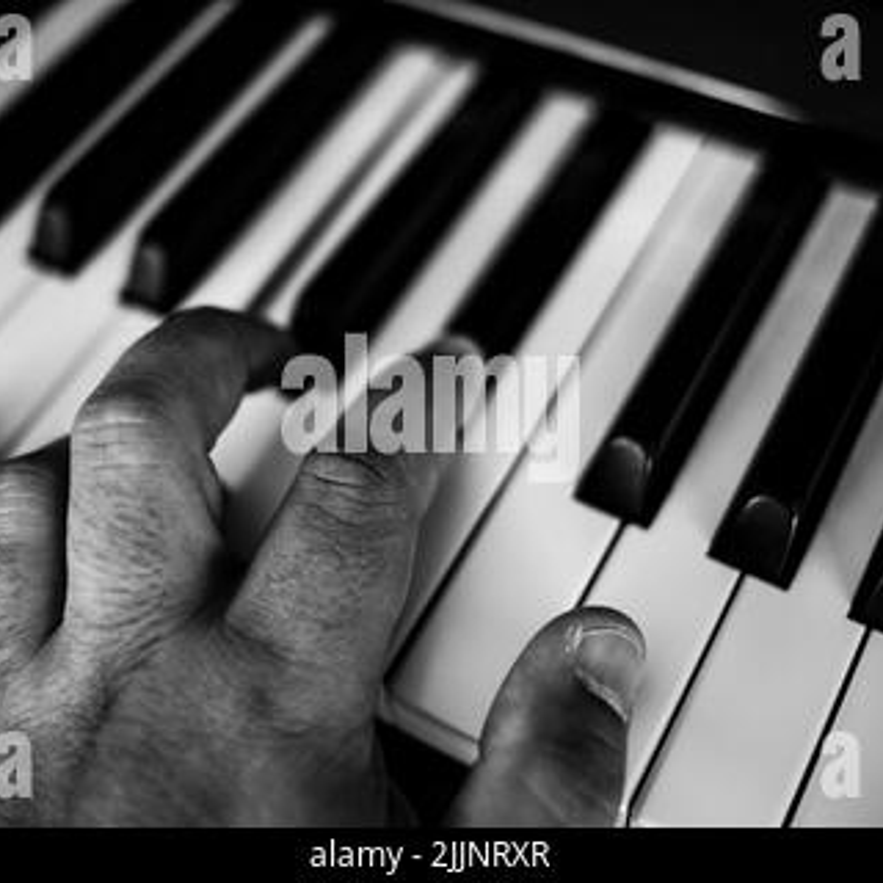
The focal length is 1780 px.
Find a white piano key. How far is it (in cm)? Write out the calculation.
Pixel: (710, 481)
Opposite edges: (633, 785), (842, 189)
Size in the image = √((842 - 633)² + (785 - 189)²) = 632 px
Real size ≈ 11.4 cm
Distance = focal length × real size / size in the image = 1780 × 11.4 / 632 = 32.1 cm
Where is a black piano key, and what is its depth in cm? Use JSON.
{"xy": [831, 395], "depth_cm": 32.1}
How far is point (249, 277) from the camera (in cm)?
35.4
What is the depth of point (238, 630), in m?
0.300
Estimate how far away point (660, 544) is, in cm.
31.8
